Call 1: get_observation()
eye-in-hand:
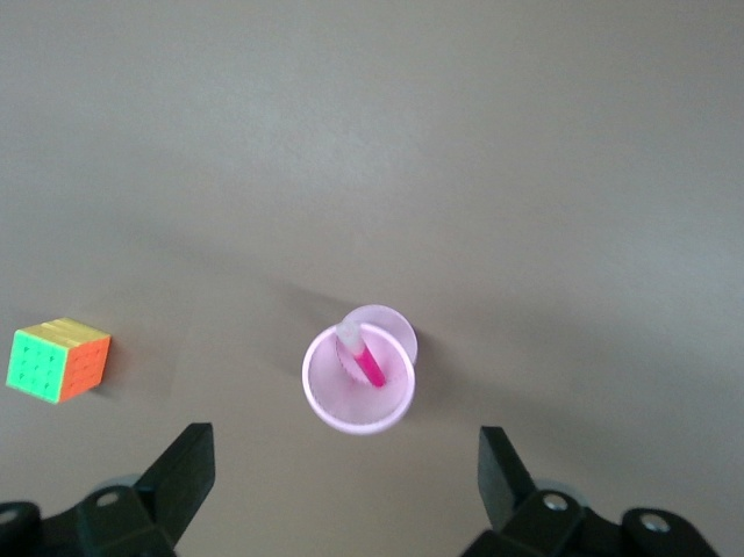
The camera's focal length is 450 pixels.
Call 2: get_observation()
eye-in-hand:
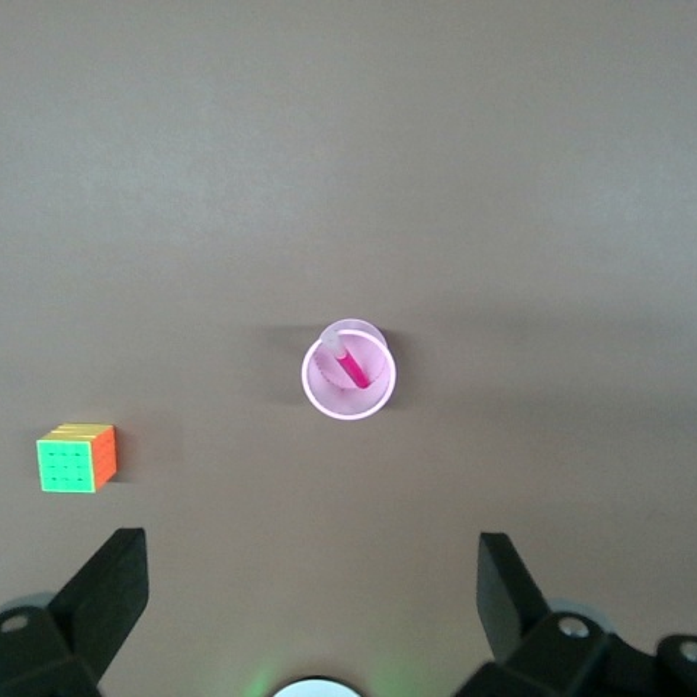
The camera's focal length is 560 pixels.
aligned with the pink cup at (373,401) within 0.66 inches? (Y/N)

N

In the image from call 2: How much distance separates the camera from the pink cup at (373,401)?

Estimated at 22.1 inches.

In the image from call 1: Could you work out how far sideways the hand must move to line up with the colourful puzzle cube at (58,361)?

About 11.9 inches to the left, I think.

